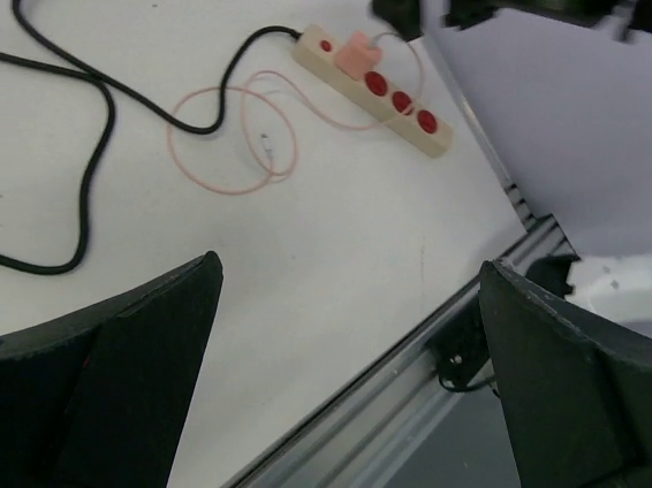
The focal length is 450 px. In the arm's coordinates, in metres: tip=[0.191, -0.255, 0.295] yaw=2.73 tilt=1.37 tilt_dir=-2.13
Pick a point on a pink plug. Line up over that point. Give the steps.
Pink plug: pixel (357, 59)
Going straight down, the gripper lands at: (156, 356)
Error right in the image ≈ 0.143 m
Error up in the image ≈ 0.350 m
Image right, in the arm's axes = (cos(yaw), sin(yaw)) = (cos(2.73), sin(2.73)) = (-0.916, 0.400)
Image up, in the arm's axes = (-sin(yaw), cos(yaw)) = (-0.400, -0.916)
Move = error right * image right + error up * image up = 0.143 * (-0.916, 0.400) + 0.350 * (-0.400, -0.916) = (-0.271, -0.263) m
New position = tip + move = (0.191, -0.255) + (-0.271, -0.263) = (-0.080, -0.518) m
Distance to move = sqrt((-0.271)^2 + (-0.263)^2) = 0.378 m
Already lined up (within 0.02 m)? 0.378 >= 0.02, so no
